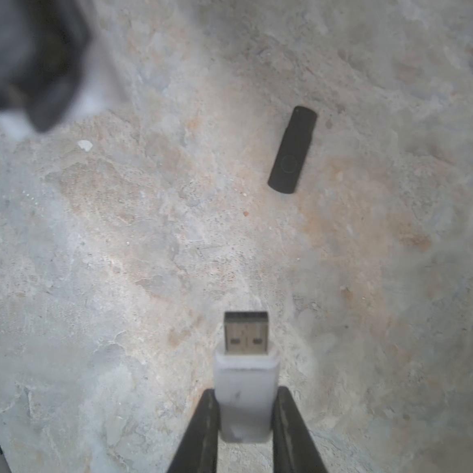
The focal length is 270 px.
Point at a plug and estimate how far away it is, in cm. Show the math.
Position in the image: (247, 334)
Edges: (214, 375), (277, 378)
Span in the image = sqrt((277 - 214)^2 + (378 - 375)^2) = 63 px
Physical span ≈ 2.0 cm
Distance = focal length * physical span / span in the image = 270 * 2.0 / 63 = 8.6 cm
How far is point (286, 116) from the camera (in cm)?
19.3
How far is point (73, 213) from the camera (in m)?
0.189
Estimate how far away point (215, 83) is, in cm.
19.2
